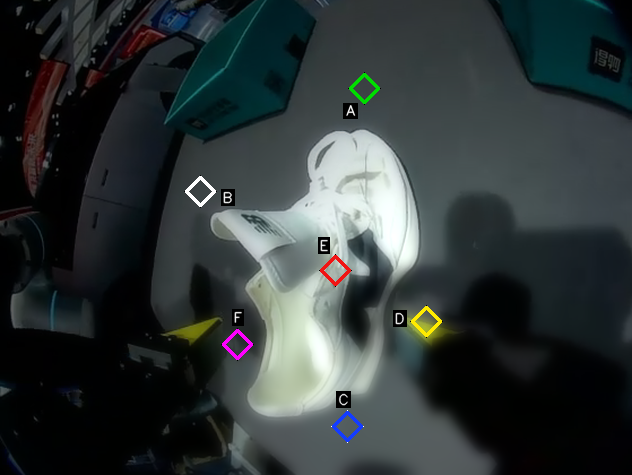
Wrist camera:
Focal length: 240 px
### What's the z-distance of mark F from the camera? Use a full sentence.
Mark F lies at roughly 0.38 metres from the camera.

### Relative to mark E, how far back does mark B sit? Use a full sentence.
From the viewpoint, mark B is farther than mark E by approximately 0.40 metres.

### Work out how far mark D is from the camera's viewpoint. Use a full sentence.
The camera sees mark D at a depth of 0.20 metres.

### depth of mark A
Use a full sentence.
The camera is separated from mark A by 0.29 metres.

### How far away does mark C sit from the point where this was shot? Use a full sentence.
From the lens, mark C is about 0.23 metres away.

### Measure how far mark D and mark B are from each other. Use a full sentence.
The real-world distance between mark D and mark B is approximately 0.58 metres.

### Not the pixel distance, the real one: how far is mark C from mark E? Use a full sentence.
The segment joining mark C and mark E has a length of 0.22 metres.

